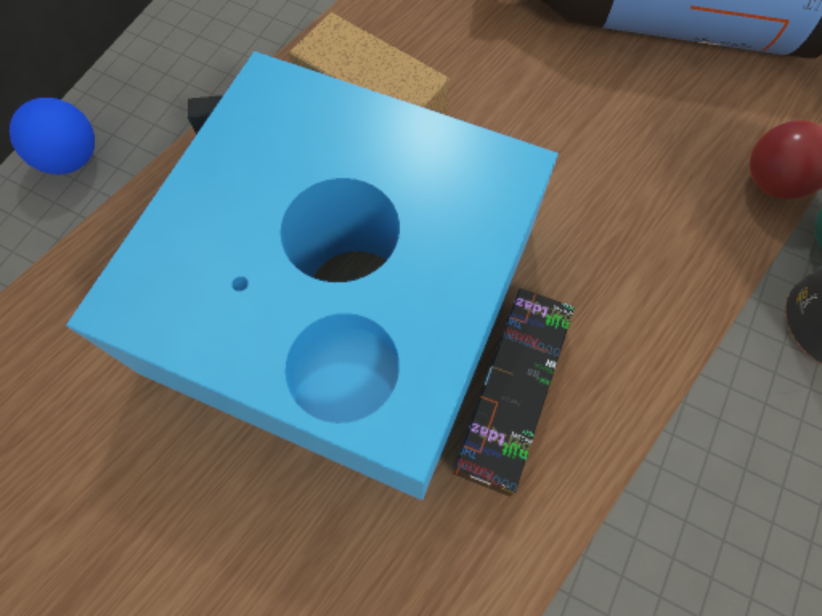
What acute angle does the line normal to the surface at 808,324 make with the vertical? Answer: ~90 deg
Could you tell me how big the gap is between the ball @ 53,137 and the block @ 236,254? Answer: ~8 centimetres
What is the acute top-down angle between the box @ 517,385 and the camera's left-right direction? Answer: ~68 deg
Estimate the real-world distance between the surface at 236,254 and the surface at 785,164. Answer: ~27 centimetres
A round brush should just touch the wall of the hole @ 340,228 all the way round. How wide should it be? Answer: ~5 centimetres
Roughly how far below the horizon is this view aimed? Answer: ~68 deg
